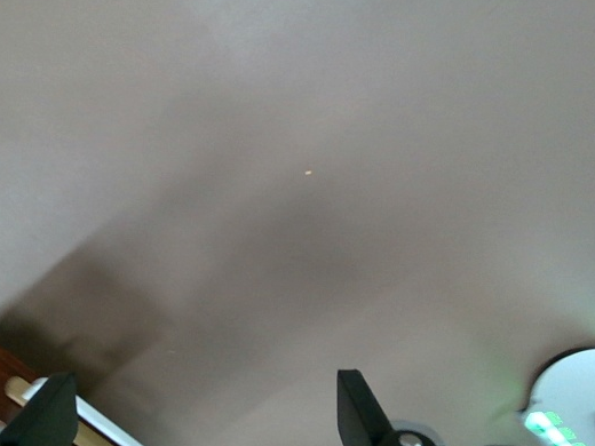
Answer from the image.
Q1. Would a move to the left bring the gripper in line with the white handle? Return JSON.
A1. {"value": true}

Q2. What distance separates the white handle from the camera in mm? Return JSON.
A2. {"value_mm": 493}

Q3. Do the fingers need to come up or go down in the wrist cam's view to aim at the white handle? Return JSON.
A3. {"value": "down"}

